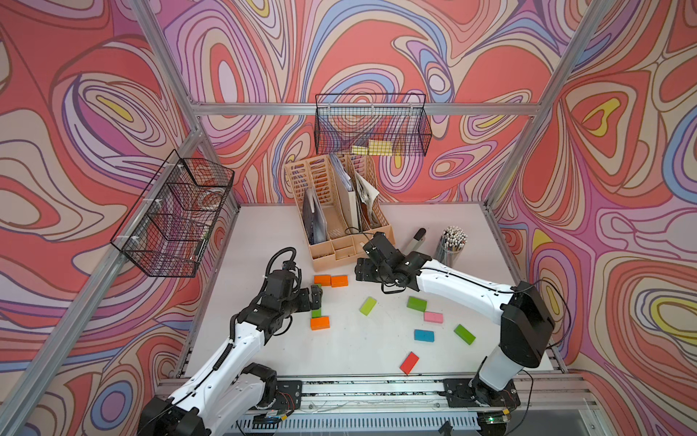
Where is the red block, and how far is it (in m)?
(410, 360), 0.803 m
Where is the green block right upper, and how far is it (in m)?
(414, 302), 0.905 m
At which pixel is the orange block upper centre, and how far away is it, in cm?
(339, 281), 96.8 cm
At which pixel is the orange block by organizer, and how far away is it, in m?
(325, 280), 0.963 m
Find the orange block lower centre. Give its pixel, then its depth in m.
(321, 323), 0.890 m
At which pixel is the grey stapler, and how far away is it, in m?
(418, 241), 1.053 m
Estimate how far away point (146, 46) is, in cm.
73.7
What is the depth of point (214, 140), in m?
1.008
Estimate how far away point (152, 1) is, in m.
0.702
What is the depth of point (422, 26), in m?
0.772
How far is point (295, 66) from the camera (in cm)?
84.0
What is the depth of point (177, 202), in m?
0.810
